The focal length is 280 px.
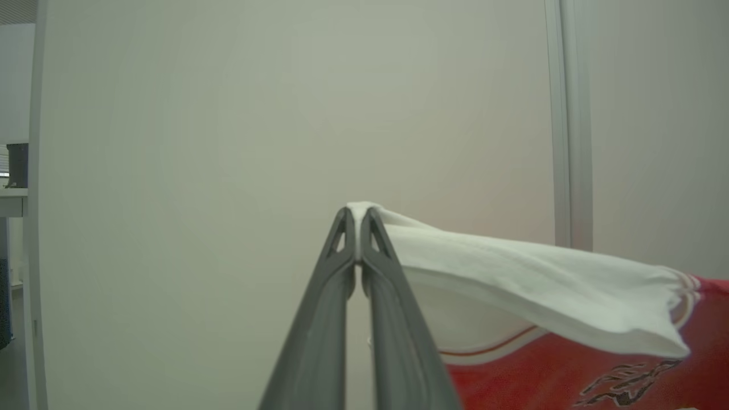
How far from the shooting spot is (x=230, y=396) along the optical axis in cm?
50.6

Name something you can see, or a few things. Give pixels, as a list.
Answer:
- red basketball jersey (540, 284)

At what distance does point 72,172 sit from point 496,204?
683mm

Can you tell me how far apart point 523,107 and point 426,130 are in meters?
0.175

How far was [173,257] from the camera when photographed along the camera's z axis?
1.640ft

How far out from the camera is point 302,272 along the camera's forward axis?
1.626ft

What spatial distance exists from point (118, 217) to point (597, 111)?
34.95 inches

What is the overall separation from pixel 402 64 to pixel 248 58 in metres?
0.272

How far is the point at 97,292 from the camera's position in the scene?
495mm

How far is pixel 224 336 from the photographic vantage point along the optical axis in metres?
0.503

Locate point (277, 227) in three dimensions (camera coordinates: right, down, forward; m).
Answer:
(-0.155, 0.057, 0.495)

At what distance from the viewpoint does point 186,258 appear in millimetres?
499

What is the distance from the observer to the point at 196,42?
48.8 centimetres

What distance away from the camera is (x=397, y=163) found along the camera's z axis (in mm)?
493

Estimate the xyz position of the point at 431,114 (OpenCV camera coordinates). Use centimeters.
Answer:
(11.7, -14.2, 49.1)
